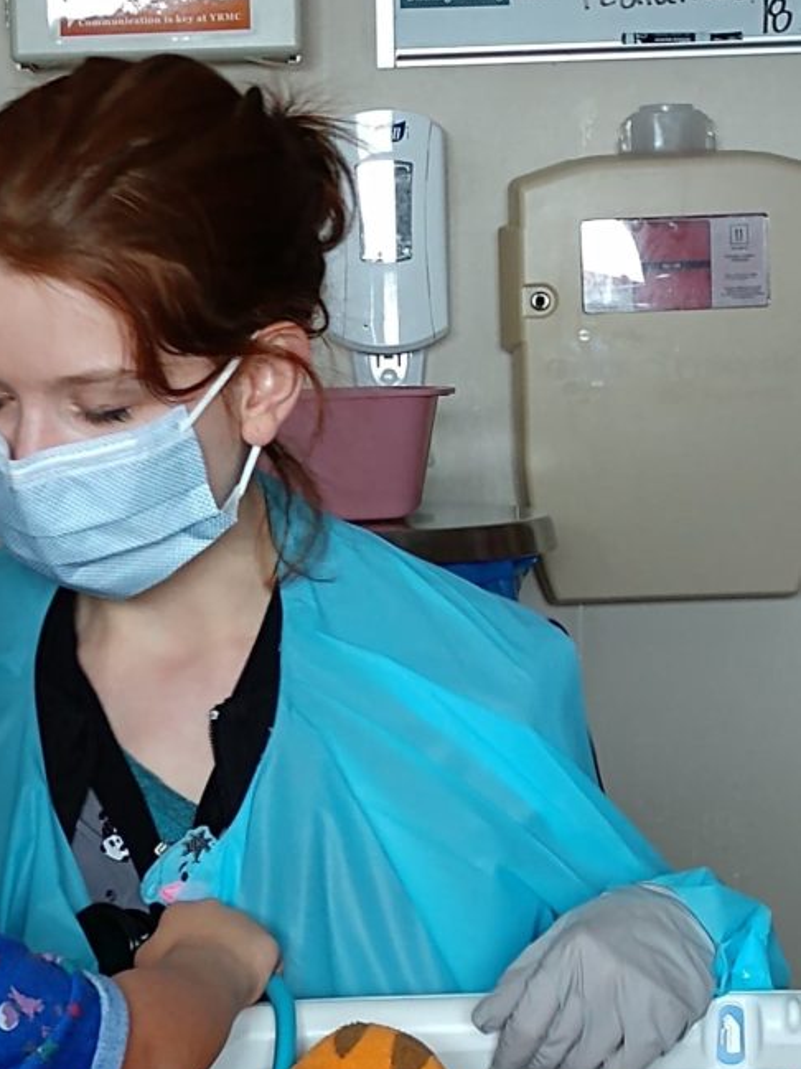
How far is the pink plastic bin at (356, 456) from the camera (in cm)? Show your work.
Endpoints: (281, 441), (431, 441)
Physical size ~ 18.3 cm
Size in pixels = 431 - 281 = 150 px
Focal length ~ 1960 px
Distance from the camera = focal length * physical size / size in pixels = 1960 * 18.3 / 150 = 239.1 cm
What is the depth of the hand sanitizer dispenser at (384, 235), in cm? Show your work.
Endpoints: (389, 110), (389, 387)
Physical size ~ 38.5 cm
Size in pixels = 387 - 110 = 277 px
Distance from the camera = focal length * physical size / size in pixels = 1960 * 38.5 / 277 = 272.4 cm
